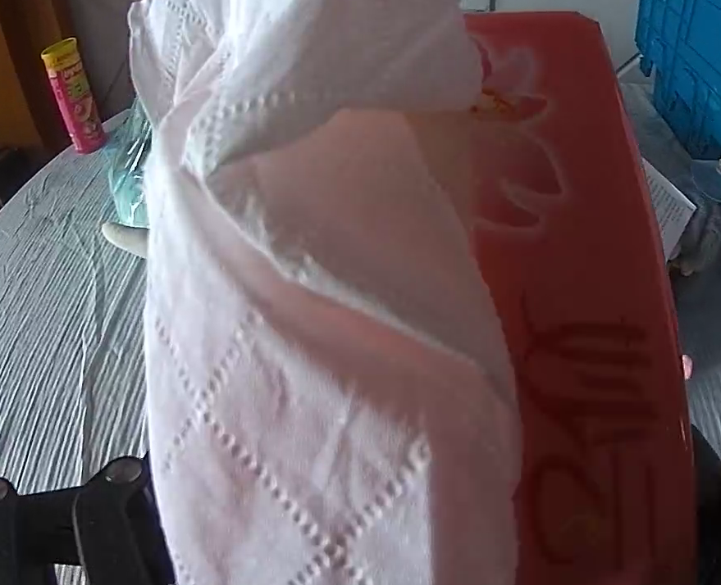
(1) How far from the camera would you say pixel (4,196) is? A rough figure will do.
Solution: 35 inches
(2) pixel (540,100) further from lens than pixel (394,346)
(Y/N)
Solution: Y
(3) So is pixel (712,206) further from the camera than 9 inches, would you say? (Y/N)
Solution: Y
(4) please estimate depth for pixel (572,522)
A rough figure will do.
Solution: 3 inches
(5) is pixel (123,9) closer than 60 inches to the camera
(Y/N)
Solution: Y
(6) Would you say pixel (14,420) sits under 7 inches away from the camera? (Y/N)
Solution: N
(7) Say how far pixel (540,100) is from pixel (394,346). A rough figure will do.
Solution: 3 inches
